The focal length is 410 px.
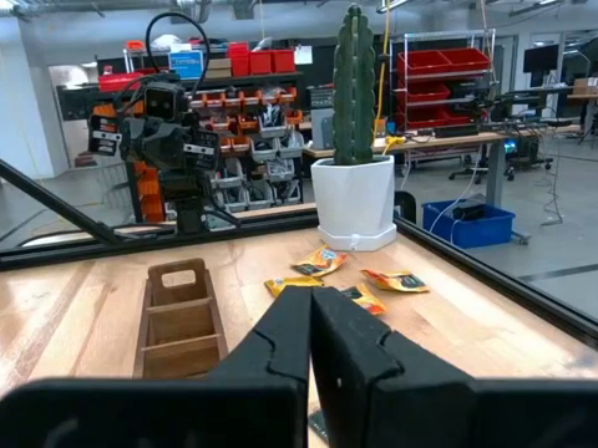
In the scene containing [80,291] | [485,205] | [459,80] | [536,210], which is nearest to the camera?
[80,291]

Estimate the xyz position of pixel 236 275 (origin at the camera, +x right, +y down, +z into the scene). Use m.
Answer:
(-0.094, 0.077, 0.594)

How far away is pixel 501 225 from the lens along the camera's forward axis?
9.294ft

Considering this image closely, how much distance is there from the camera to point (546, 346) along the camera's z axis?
40.3 cm

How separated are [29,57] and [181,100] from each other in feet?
13.469

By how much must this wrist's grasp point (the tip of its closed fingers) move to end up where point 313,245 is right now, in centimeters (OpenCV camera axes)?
(2.1, 1.8, 58.7)

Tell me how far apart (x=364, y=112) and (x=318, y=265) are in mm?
246

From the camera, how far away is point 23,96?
11.835 feet

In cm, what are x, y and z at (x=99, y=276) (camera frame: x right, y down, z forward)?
(-31.7, 8.4, 61.5)

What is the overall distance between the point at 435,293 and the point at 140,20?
4233 mm

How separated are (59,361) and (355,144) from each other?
19.48 inches

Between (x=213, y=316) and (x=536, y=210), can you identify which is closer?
(x=213, y=316)

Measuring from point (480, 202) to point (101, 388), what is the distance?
129.86 inches

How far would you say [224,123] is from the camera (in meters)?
2.197

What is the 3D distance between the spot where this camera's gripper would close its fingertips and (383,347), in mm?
43

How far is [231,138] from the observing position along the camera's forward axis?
225.3cm

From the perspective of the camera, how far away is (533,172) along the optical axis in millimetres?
4495

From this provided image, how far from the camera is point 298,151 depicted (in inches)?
91.10

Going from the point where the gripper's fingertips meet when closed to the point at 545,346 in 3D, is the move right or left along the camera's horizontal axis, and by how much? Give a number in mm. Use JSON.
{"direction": "right", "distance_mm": 234}

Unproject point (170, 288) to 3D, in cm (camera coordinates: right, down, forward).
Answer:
(-16.4, 8.2, 50.1)

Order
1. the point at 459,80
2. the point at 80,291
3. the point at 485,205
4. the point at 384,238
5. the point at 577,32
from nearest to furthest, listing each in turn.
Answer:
the point at 80,291, the point at 384,238, the point at 485,205, the point at 459,80, the point at 577,32

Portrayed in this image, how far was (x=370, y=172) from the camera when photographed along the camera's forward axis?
24.36 inches

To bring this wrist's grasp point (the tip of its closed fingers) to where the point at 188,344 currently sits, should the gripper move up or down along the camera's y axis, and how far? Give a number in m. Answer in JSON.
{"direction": "down", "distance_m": 0.088}

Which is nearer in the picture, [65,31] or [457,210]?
[457,210]

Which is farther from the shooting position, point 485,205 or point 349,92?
point 485,205

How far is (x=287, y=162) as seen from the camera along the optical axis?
234.4 cm

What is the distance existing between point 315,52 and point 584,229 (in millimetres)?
2482
